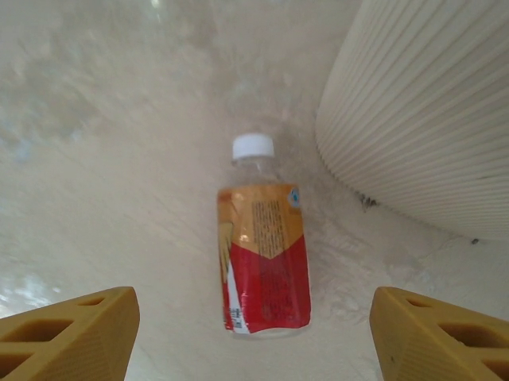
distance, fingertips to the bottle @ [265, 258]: 9.5 centimetres.
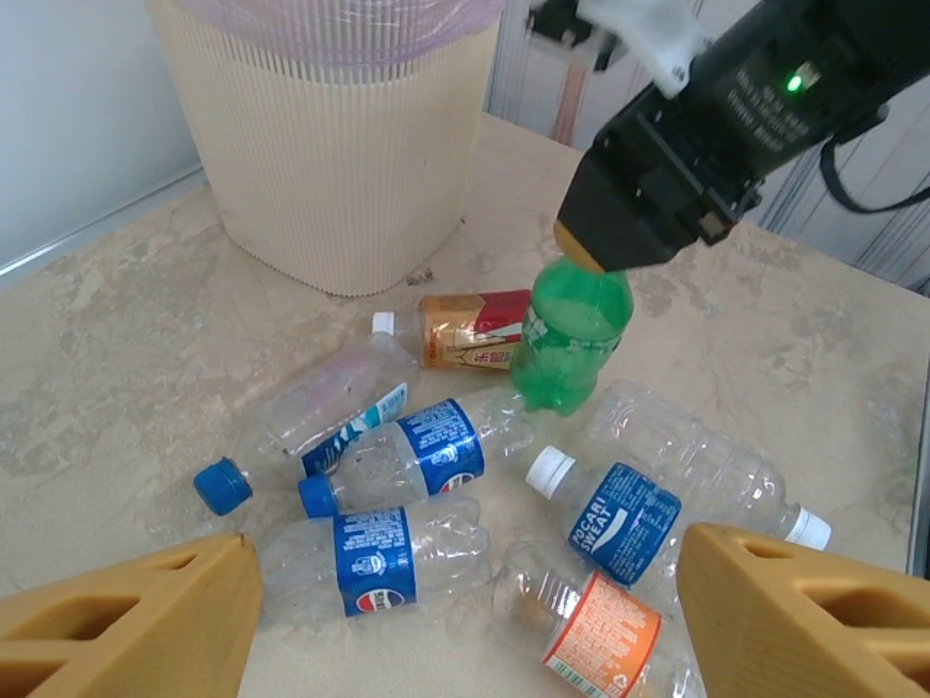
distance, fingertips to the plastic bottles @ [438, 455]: 26.2 centimetres.
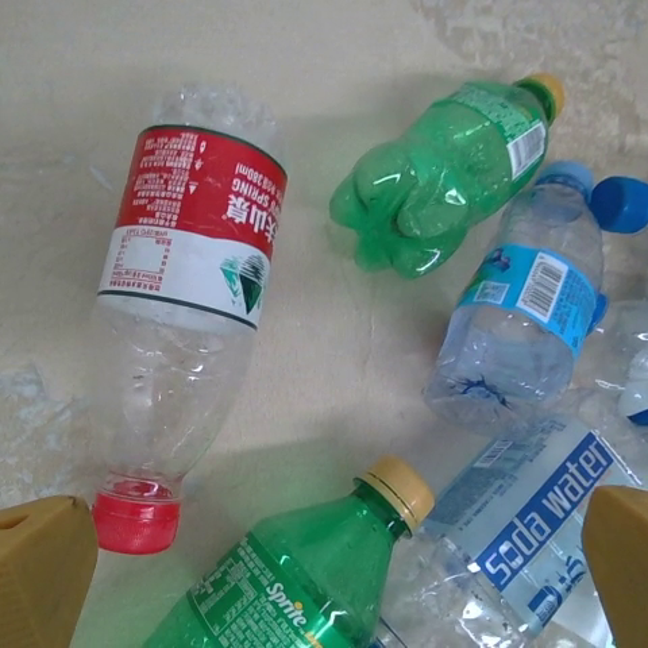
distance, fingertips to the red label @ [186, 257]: 11.5 centimetres.
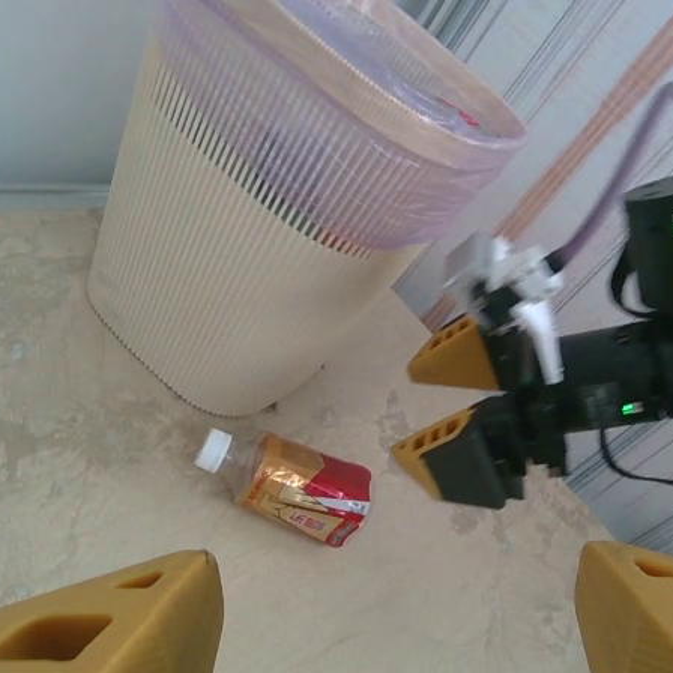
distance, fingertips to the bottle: 34.1 centimetres.
